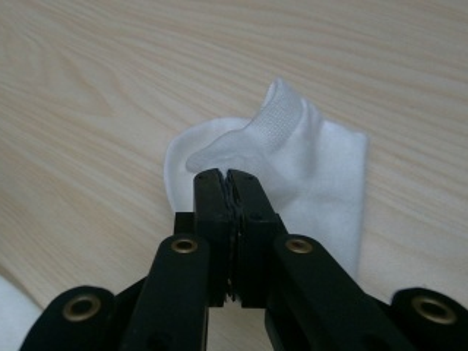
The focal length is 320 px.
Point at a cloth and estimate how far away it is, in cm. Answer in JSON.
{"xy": [290, 146], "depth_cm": 16.2}
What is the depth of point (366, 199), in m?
0.157
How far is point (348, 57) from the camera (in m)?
0.198
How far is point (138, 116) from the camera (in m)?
0.193
